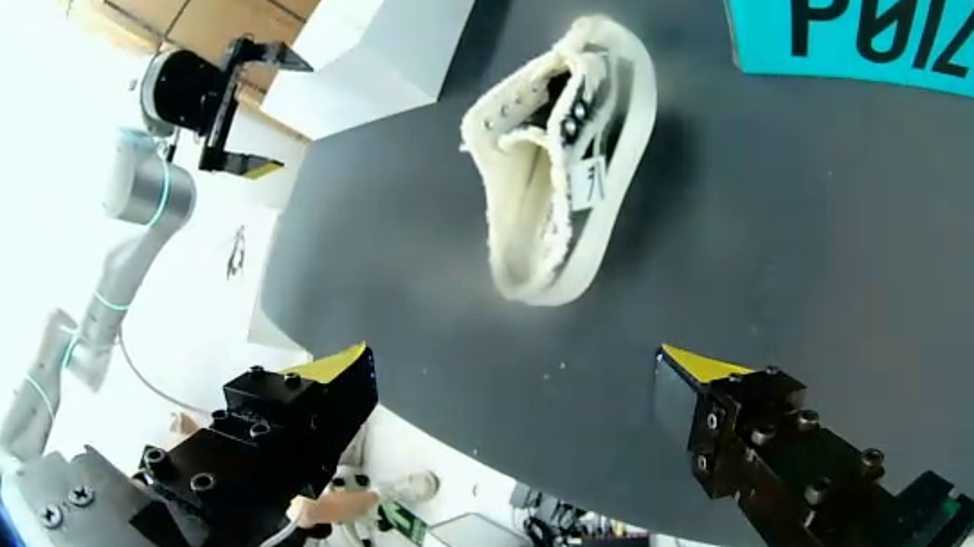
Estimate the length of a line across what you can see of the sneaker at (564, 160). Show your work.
True span: about 13.7 cm
Edge pixels: (461, 120), (629, 185)
Apparent span = sqrt((629 - 461)^2 + (185 - 120)^2) = 180 px
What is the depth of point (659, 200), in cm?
28.3
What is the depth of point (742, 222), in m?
0.241
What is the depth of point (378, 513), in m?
1.177
